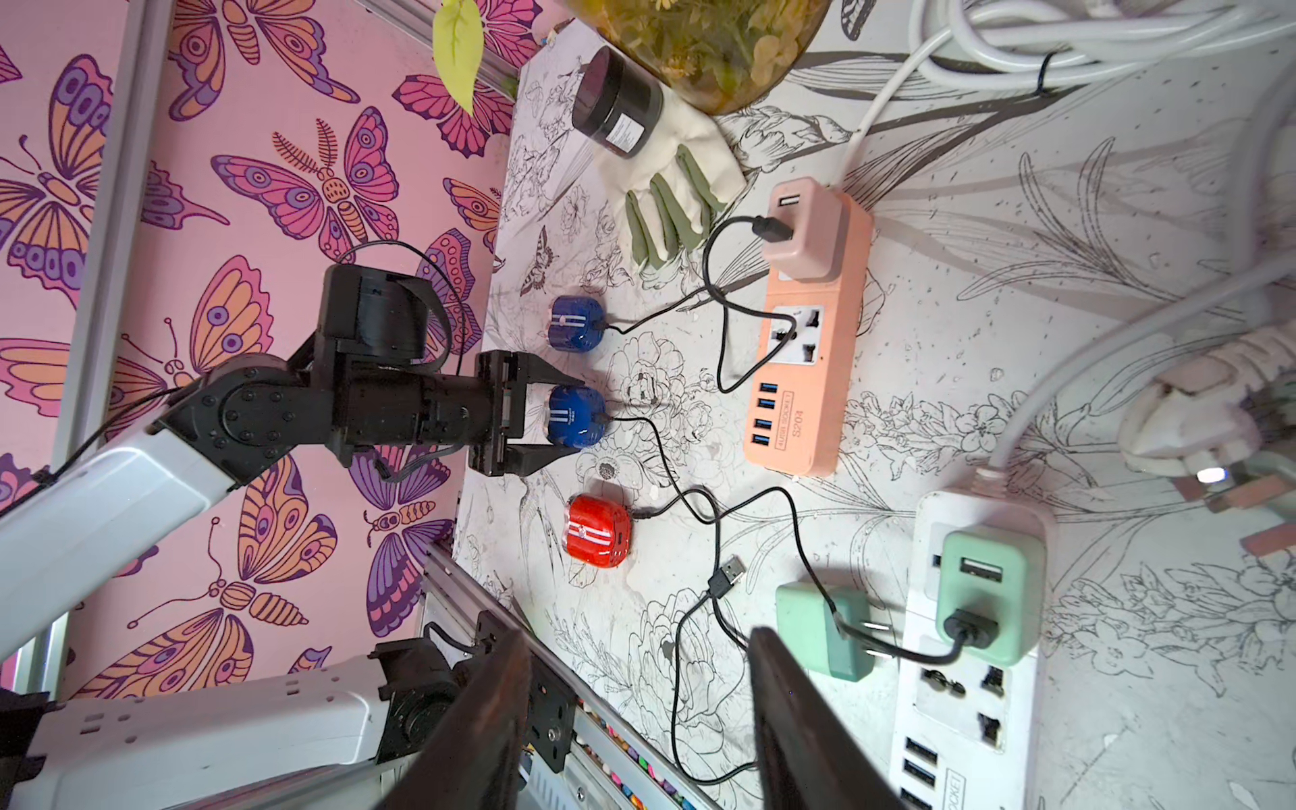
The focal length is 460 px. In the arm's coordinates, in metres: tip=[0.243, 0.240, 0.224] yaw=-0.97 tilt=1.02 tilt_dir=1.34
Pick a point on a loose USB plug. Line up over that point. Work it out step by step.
Loose USB plug: pixel (733, 569)
Where the gripper would land: (926, 572)
Gap right in the picture ~ -0.131 m
Gap up in the picture ~ -0.013 m
Picture right, in the arm's axes = (cos(yaw), sin(yaw)) = (cos(-0.97), sin(-0.97)) = (0.565, -0.825)
Picture up, in the arm's axes = (-sin(yaw), cos(yaw)) = (0.825, 0.565)
Move = gap right * picture right + gap up * picture up = -0.131 * (0.565, -0.825) + (-0.013) * (0.825, 0.565) = (-0.085, 0.101) m
New position = tip + move = (0.243, 0.240) + (-0.085, 0.101) = (0.158, 0.341) m
Length of the move = sqrt((-0.085)**2 + 0.101**2) = 0.132 m
Lined up before moving (within 0.02 m)? 0.132 >= 0.02, so no
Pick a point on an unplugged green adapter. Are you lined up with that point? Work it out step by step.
Unplugged green adapter: pixel (814, 631)
Where the gripper would land: (926, 572)
Gap right in the picture ~ -0.061 m
Gap up in the picture ~ -0.036 m
Picture right, in the arm's axes = (cos(yaw), sin(yaw)) = (cos(-0.97), sin(-0.97)) = (0.565, -0.825)
Picture up, in the arm's axes = (-sin(yaw), cos(yaw)) = (0.825, 0.565)
Move = gap right * picture right + gap up * picture up = -0.061 * (0.565, -0.825) + (-0.036) * (0.825, 0.565) = (-0.064, 0.030) m
New position = tip + move = (0.243, 0.240) + (-0.064, 0.030) = (0.179, 0.270) m
Length of the move = sqrt((-0.064)**2 + 0.030**2) = 0.071 m
Lined up (within 0.02 m)? 0.071 >= 0.02, so no
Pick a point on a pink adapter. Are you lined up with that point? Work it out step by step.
Pink adapter: pixel (802, 232)
Where the gripper would land: (926, 572)
Gap right in the picture ~ -0.024 m
Gap up in the picture ~ 0.156 m
Picture right, in the arm's axes = (cos(yaw), sin(yaw)) = (cos(-0.97), sin(-0.97)) = (0.565, -0.825)
Picture up, in the arm's axes = (-sin(yaw), cos(yaw)) = (0.825, 0.565)
Move = gap right * picture right + gap up * picture up = -0.024 * (0.565, -0.825) + 0.156 * (0.825, 0.565) = (0.115, 0.108) m
New position = tip + move = (0.243, 0.240) + (0.115, 0.108) = (0.358, 0.348) m
Length of the move = sqrt(0.115**2 + 0.108**2) = 0.158 m
Lined up (within 0.02 m)? 0.158 >= 0.02, so no
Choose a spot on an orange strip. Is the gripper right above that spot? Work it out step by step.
Orange strip: pixel (806, 364)
Where the gripper would land: (926, 572)
Gap right in the picture ~ -0.051 m
Gap up in the picture ~ 0.106 m
Picture right, in the arm's axes = (cos(yaw), sin(yaw)) = (cos(-0.97), sin(-0.97)) = (0.565, -0.825)
Picture up, in the arm's axes = (-sin(yaw), cos(yaw)) = (0.825, 0.565)
Move = gap right * picture right + gap up * picture up = -0.051 * (0.565, -0.825) + 0.106 * (0.825, 0.565) = (0.059, 0.102) m
New position = tip + move = (0.243, 0.240) + (0.059, 0.102) = (0.302, 0.342) m
Length of the move = sqrt(0.059**2 + 0.102**2) = 0.118 m
Lined up (within 0.02 m)? 0.118 >= 0.02, so no
